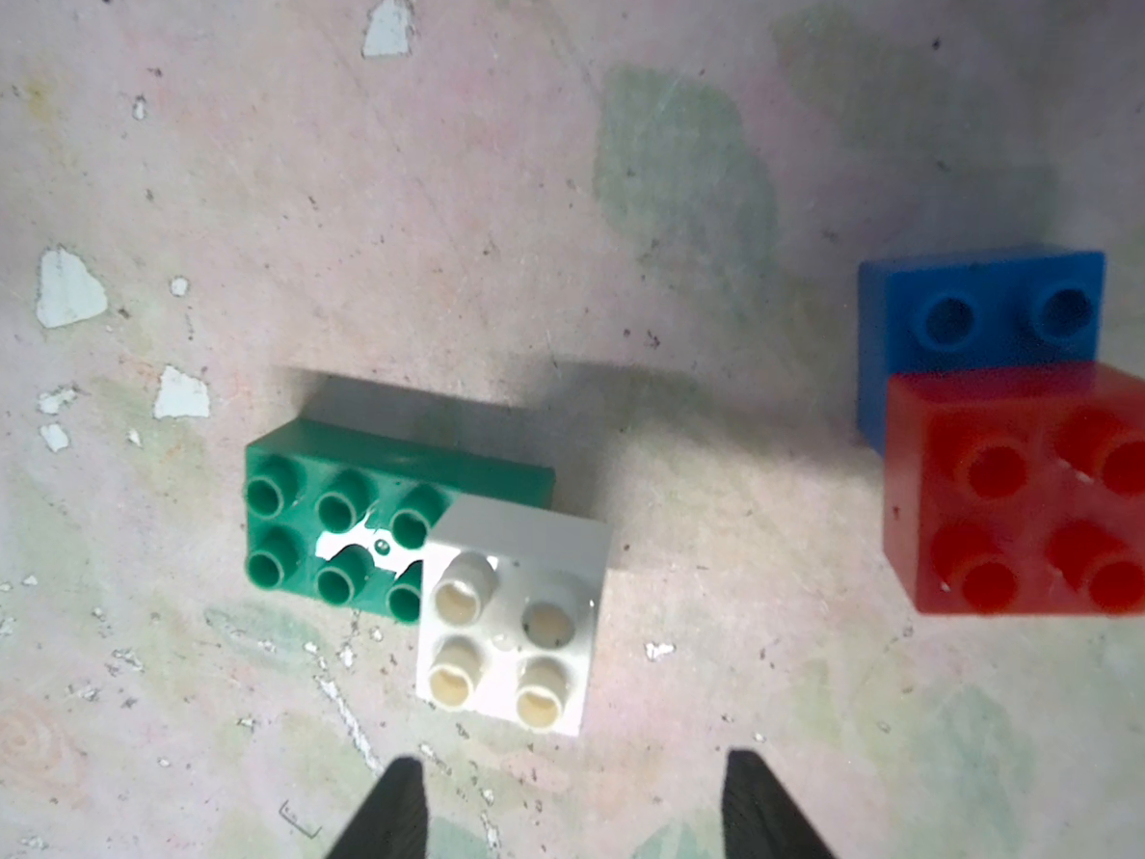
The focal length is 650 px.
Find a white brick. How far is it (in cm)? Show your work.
Pixel: (513, 613)
Endpoints: (421, 602), (595, 626)
Size in the image = sqrt((595 - 421)^2 + (626 - 602)^2) = 176 px
Physical size ≈ 3.0 cm
Distance = focal length * physical size / size in the image = 650 * 3.0 / 176 = 11.1 cm
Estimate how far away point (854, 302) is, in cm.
12.6
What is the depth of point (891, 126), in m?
0.12
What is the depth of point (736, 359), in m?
0.13
